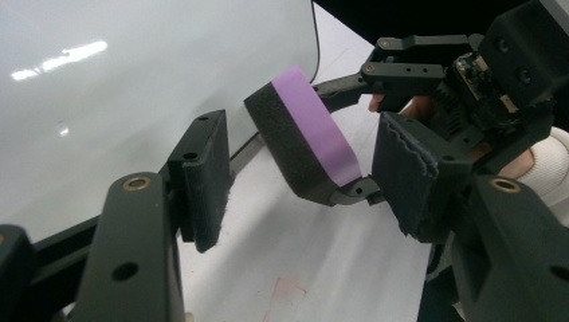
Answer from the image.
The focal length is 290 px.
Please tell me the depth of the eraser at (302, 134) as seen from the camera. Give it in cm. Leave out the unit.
12.0

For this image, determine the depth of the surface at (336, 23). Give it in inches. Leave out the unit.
18.1

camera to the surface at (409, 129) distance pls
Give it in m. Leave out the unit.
0.093

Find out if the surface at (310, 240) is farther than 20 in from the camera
no

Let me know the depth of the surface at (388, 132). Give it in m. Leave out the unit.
0.100

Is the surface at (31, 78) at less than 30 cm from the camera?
yes

